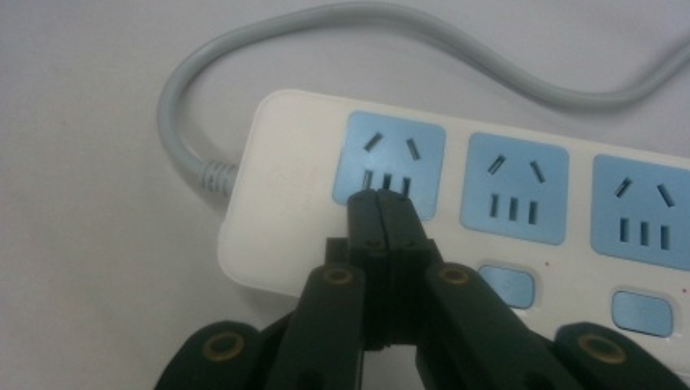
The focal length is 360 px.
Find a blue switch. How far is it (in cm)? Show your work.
Position in the image: (640, 312)
Endpoints: (638, 332), (646, 296)
Size in pixels = √((646 − 638)² + (332 − 296)²) = 37 px
Real size ≈ 1.1 cm
Depth = focal length × real size ÷ size in pixels = 360 × 1.1 ÷ 37 = 10.7 cm
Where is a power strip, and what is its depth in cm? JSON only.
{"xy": [552, 210], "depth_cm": 11.5}
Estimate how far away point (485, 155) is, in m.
0.120
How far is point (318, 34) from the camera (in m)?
0.167
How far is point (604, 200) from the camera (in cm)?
11.6
